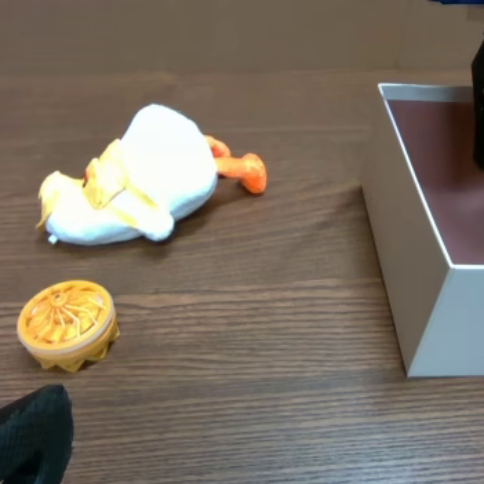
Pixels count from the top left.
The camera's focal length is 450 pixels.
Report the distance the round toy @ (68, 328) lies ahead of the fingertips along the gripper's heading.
13.0 cm
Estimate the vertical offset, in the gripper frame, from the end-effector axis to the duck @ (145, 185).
Down 2.2 cm
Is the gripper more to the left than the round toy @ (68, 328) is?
No
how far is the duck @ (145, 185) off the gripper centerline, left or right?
Left 9.9 cm
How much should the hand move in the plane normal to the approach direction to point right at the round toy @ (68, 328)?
Left 12.3 cm, then down 7.4 cm
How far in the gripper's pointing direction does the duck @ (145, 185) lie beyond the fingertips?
22.0 cm
